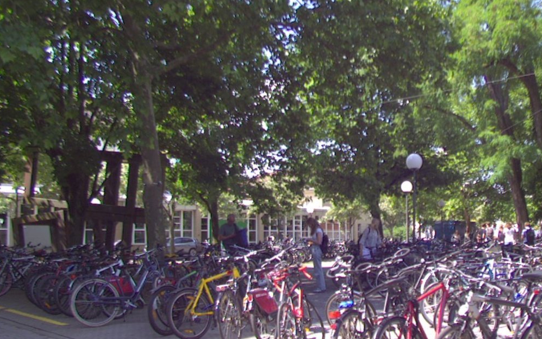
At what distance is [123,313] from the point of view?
28.6 ft

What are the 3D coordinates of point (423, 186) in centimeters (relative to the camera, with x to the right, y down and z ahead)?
(1107, 117, 3826)

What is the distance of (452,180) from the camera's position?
35385 millimetres

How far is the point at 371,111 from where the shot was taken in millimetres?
14521

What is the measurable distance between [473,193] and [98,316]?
132ft

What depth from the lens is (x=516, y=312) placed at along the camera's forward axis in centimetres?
613

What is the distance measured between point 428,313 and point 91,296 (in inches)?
223

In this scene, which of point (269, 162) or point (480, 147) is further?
point (480, 147)

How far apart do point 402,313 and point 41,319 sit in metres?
6.32

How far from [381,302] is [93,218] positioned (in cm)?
1341

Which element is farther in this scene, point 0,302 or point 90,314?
point 0,302

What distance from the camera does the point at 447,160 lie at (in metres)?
40.0

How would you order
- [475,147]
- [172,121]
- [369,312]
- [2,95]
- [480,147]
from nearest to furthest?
[369,312]
[2,95]
[172,121]
[475,147]
[480,147]

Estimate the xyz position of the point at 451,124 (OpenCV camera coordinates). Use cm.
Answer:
(964, -238, 2813)

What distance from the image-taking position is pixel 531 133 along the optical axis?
84.1 feet

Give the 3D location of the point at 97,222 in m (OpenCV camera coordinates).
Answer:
(-6.17, 1.91, 20.76)

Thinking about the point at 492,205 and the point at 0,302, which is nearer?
the point at 0,302

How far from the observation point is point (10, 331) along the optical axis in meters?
8.92

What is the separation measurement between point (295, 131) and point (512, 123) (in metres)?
16.8

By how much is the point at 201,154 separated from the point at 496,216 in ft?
131

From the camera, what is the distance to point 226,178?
760 inches

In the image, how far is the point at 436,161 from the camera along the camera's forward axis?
129 ft

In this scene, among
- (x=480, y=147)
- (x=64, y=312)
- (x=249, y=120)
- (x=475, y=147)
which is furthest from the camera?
(x=480, y=147)
